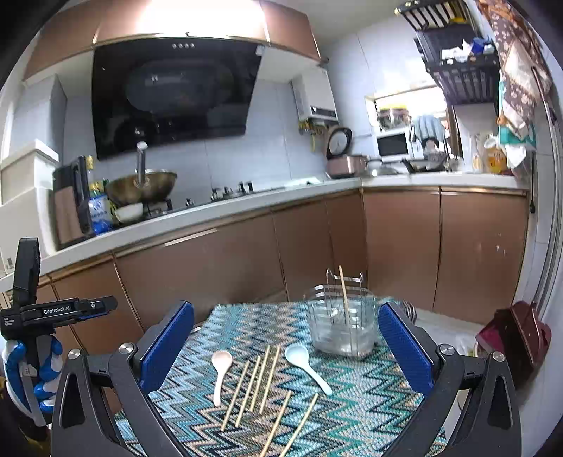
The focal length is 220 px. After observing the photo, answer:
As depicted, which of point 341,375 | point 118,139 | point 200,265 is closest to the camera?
point 341,375

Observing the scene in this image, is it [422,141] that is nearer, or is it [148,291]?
[148,291]

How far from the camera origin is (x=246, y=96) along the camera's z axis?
1.017 metres

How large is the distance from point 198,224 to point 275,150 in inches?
38.78

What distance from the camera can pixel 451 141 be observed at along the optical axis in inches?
38.47

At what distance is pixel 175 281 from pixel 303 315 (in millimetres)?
401

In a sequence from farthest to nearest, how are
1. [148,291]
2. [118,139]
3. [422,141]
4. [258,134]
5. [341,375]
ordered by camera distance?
[258,134] → [422,141] → [118,139] → [148,291] → [341,375]

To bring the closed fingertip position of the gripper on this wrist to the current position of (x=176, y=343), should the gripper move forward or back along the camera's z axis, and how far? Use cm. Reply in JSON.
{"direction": "back", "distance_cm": 3.6}

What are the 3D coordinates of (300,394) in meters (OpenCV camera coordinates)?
(0.026, 0.287, 0.326)

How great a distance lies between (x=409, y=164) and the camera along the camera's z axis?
2.880ft

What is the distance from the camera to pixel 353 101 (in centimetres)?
148.7

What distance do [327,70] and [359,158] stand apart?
0.996 metres

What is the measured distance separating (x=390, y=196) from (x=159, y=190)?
1.049 meters

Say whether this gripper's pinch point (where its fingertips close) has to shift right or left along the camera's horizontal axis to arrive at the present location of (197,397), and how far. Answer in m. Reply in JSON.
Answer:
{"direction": "left", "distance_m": 0.186}

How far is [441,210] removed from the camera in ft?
2.618

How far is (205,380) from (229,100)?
122.8cm

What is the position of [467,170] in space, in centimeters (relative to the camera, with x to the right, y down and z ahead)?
(116.6, -44.6, 98.7)

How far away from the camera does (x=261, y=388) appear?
0.354 metres

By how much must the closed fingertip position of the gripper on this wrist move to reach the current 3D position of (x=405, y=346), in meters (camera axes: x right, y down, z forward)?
(0.055, 0.014, -0.047)

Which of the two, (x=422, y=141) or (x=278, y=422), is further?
(x=422, y=141)

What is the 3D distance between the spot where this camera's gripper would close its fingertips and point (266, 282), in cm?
69.8

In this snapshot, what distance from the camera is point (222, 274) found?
699mm

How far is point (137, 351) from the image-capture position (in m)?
0.068

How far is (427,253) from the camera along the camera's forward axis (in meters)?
0.904

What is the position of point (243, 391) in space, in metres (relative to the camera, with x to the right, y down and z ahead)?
(-0.086, 0.301, 0.347)

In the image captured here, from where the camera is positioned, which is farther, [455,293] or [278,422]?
[455,293]

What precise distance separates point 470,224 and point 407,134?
0.850 metres
